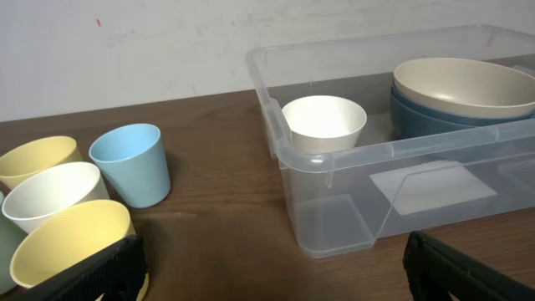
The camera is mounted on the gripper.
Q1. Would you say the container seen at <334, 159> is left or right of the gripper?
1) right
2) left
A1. 1

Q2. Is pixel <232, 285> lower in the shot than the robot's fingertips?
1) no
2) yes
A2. 2

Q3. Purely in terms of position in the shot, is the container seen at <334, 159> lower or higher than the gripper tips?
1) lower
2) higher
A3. 2

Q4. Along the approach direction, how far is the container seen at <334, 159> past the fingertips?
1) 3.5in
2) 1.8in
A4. 1

